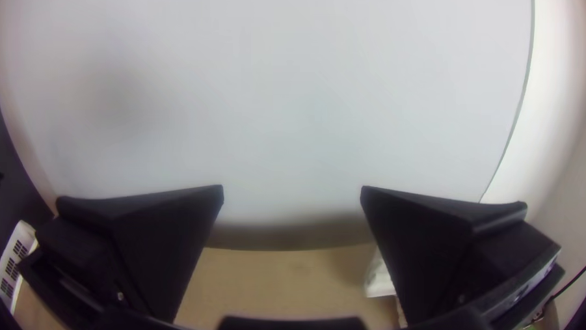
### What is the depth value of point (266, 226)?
approx. 57.6 centimeters

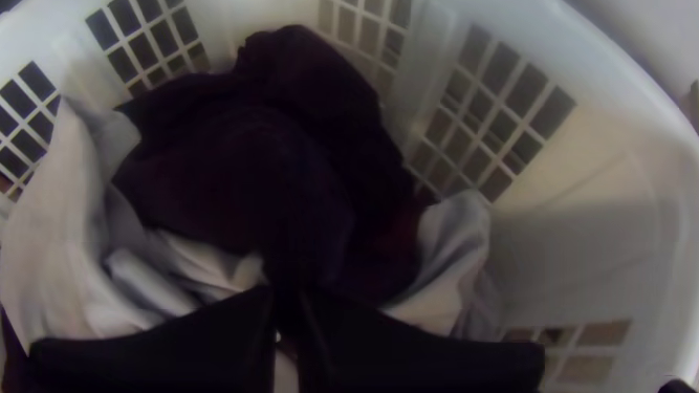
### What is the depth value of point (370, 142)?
approx. 28.1 centimeters

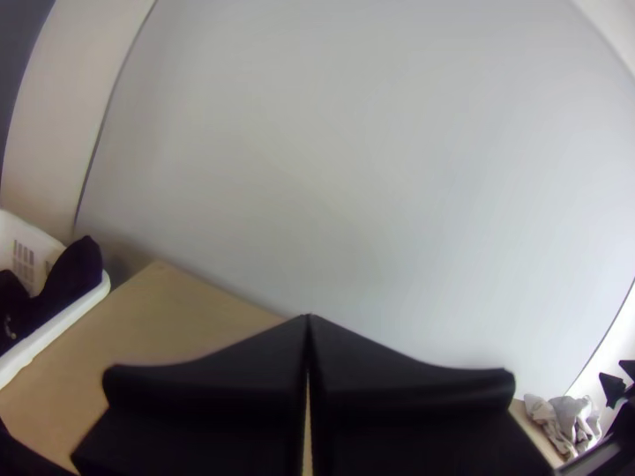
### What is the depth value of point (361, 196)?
approx. 65.4 centimeters

